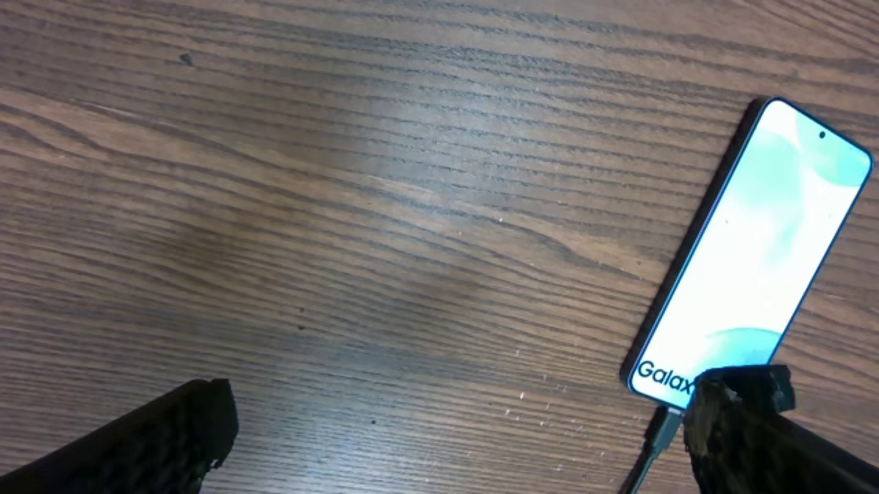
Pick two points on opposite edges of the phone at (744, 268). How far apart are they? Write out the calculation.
Actual span ~ 15.7 cm
Opposite edges: (676, 406), (819, 120)
Span in pixels = sqrt((819 - 676)**2 + (406 - 120)**2) = 320 px
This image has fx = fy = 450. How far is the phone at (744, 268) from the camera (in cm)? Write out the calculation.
Depth = focal length * actual span / span in pixels = 450 * 15.7 / 320 = 22.1 cm
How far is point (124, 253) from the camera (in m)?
0.175
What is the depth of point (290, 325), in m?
0.192
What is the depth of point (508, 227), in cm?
20.3
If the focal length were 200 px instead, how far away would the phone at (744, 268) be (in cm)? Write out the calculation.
Depth = focal length * actual span / span in pixels = 200 * 15.7 / 320 = 9.8 cm
